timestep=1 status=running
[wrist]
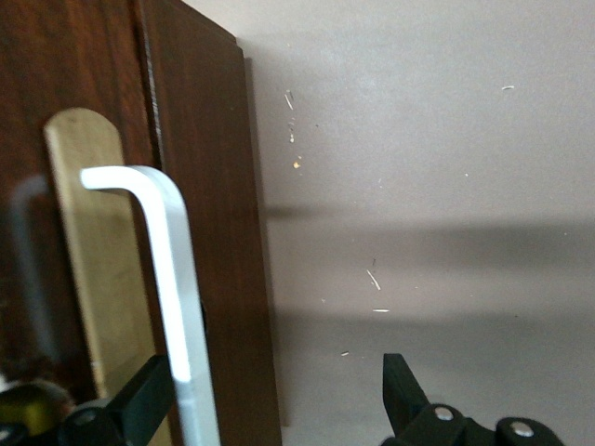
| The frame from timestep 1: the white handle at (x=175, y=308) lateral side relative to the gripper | left |
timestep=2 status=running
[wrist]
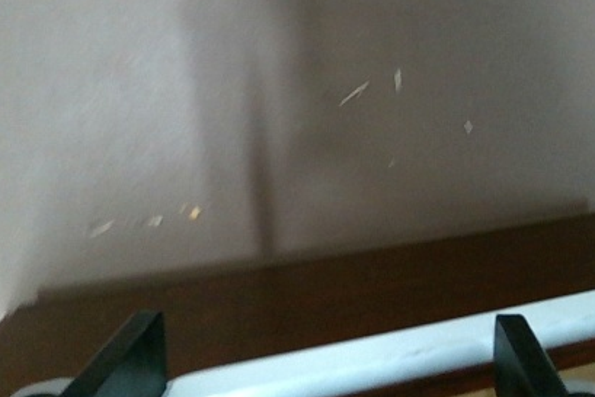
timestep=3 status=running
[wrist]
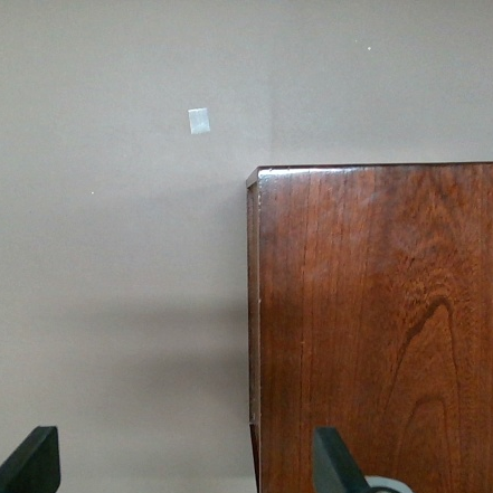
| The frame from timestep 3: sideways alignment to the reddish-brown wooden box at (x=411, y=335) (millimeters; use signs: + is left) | -182 |
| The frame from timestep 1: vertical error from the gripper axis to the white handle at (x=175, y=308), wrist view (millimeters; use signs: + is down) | -37 |
